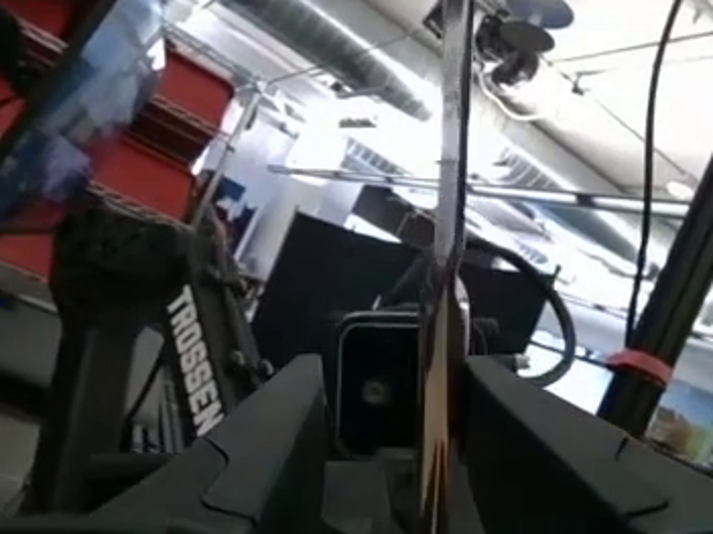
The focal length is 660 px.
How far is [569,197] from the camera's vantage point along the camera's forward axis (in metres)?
4.851

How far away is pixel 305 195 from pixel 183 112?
2.968 meters

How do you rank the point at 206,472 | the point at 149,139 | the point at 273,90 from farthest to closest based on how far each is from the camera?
the point at 273,90, the point at 149,139, the point at 206,472

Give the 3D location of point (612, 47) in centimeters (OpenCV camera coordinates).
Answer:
(137.2, -118.0, 358.9)

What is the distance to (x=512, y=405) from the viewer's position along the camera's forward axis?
0.281ft

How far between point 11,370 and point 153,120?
152.7 centimetres

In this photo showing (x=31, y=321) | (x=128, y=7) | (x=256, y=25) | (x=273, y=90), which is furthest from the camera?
(x=273, y=90)

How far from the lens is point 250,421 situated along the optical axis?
7.8 cm

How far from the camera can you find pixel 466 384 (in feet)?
0.341

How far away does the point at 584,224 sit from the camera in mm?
5031

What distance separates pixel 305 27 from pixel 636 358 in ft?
13.323

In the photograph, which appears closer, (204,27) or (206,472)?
(206,472)

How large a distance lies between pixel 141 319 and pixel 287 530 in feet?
1.319

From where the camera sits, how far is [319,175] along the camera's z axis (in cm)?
510.8

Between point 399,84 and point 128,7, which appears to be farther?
point 399,84

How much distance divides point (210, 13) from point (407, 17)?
1.322 metres

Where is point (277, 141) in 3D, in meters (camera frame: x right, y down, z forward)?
(-0.617, -0.968, 5.069)

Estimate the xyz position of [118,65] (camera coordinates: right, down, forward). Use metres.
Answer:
(-0.364, -0.307, 0.993)

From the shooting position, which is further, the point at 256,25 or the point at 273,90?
the point at 273,90

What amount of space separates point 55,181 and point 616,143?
4112 millimetres

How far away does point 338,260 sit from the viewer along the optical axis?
3.883 metres

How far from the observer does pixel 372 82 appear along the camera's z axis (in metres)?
4.481

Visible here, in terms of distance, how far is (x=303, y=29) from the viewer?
13.887 feet
